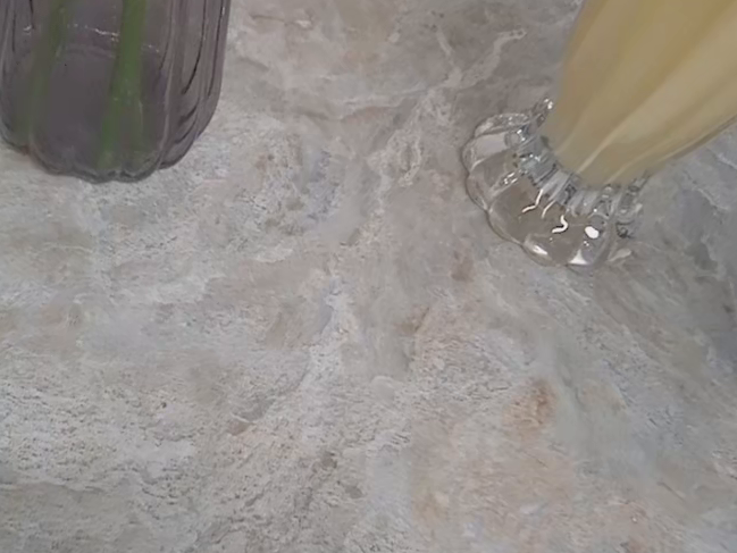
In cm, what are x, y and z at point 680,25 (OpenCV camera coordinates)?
(10.6, -8.3, 29.6)

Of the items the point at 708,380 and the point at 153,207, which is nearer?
the point at 153,207

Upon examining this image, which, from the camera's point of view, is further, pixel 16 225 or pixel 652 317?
pixel 652 317

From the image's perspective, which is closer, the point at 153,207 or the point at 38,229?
the point at 38,229

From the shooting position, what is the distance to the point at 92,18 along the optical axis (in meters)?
0.247

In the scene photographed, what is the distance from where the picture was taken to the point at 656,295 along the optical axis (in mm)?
387

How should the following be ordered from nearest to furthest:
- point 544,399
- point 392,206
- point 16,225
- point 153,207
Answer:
point 16,225
point 153,207
point 544,399
point 392,206

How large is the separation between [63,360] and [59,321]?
0.015 metres

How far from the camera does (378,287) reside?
0.322m

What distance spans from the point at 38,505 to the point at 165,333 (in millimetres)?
73

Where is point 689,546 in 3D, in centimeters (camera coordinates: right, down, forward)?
(11.6, 9.5, 30.9)

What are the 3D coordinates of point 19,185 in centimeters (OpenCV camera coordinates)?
(-13.7, -3.3, 27.8)

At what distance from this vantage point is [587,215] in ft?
1.212

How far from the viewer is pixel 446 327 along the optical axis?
0.324m

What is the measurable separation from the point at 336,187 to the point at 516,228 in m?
0.086

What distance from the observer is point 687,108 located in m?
0.317

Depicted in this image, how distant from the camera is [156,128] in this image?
282mm

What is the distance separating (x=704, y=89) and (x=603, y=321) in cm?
10.2

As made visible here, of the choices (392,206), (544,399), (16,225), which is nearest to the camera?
(16,225)

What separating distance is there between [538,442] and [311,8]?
24.3cm

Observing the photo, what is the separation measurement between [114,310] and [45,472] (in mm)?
62

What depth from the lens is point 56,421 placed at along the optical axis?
235 mm

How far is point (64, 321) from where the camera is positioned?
25.5cm
